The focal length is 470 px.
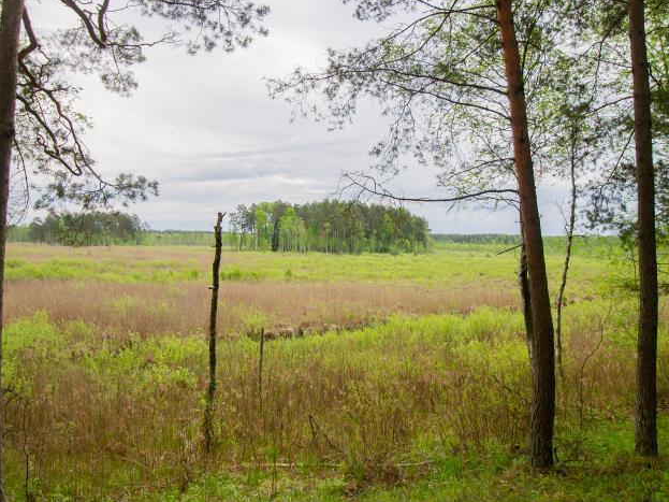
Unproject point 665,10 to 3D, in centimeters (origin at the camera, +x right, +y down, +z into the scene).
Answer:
(489, -356, 659)

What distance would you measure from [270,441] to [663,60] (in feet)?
34.1

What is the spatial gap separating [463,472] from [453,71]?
16.5ft

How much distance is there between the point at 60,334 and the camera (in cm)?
1432

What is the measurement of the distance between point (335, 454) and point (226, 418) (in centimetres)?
218

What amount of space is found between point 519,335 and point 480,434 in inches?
323

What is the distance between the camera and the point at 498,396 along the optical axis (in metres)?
8.22

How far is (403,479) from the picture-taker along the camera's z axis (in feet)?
19.8

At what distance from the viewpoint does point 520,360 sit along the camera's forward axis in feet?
34.5

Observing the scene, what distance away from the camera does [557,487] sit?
4.91 meters

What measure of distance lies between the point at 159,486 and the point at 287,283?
2182 centimetres

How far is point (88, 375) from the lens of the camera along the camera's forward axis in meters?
10.6

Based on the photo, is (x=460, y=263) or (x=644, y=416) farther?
(x=460, y=263)

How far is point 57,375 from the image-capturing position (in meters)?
10.5

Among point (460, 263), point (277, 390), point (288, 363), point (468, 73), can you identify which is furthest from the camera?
point (460, 263)

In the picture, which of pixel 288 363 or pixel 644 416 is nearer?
pixel 644 416

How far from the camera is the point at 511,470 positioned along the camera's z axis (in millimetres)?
5772

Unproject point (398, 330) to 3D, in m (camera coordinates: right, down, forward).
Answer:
(2.18, 2.62, 15.66)

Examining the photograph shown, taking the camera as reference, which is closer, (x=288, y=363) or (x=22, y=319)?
(x=288, y=363)

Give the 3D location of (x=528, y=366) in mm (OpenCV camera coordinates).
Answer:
(4145, 2419, 9954)

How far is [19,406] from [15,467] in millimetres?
2011

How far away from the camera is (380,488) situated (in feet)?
18.9

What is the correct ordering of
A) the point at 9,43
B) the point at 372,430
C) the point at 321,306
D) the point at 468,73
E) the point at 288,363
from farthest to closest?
the point at 321,306 → the point at 288,363 → the point at 372,430 → the point at 468,73 → the point at 9,43
